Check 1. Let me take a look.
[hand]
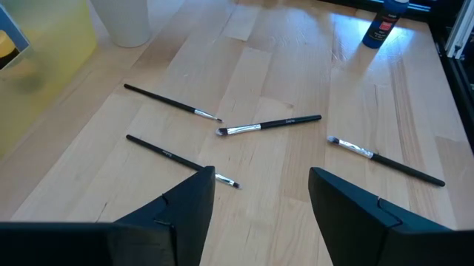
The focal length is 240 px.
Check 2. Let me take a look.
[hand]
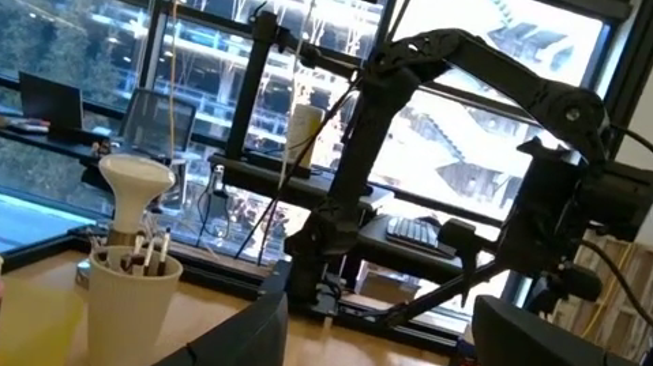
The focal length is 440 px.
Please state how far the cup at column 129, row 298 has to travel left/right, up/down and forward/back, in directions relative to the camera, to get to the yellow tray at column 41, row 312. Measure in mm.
81 mm to the left, 13 mm down and 0 mm back
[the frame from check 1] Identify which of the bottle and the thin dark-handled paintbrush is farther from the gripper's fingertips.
the bottle
